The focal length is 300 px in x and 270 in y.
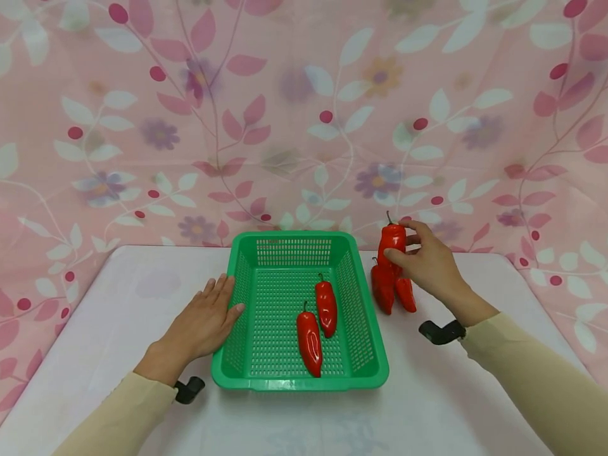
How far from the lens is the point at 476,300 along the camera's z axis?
0.40 meters

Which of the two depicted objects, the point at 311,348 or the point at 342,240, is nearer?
the point at 311,348

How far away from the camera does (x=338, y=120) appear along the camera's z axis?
1.722 feet

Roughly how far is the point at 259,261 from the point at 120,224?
1.188 ft

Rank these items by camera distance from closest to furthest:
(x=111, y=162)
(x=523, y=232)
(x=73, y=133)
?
(x=73, y=133)
(x=111, y=162)
(x=523, y=232)

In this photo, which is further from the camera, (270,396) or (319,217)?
(319,217)

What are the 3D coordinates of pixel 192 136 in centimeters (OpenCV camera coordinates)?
(-21.0, -19.0, 54.4)

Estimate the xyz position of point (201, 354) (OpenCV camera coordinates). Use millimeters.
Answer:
(-149, 204, 418)

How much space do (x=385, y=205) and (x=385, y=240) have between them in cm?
15.5

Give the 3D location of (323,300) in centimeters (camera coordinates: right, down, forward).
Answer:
(3.9, 16.4, 60.7)

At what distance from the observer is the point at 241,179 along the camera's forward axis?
615mm

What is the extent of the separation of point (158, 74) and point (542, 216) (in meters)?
0.78

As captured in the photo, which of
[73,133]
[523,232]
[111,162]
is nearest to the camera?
[73,133]

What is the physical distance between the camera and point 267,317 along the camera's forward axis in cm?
60.6

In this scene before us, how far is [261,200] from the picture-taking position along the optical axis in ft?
2.14

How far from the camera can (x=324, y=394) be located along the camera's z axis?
0.51m

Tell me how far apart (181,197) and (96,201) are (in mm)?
176

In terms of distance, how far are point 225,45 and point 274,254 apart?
17.67 inches

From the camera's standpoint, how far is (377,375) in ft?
1.43

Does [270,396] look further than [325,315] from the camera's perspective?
No

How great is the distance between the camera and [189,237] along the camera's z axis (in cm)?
73.7

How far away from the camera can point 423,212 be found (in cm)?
68.4

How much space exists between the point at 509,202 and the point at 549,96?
0.823ft
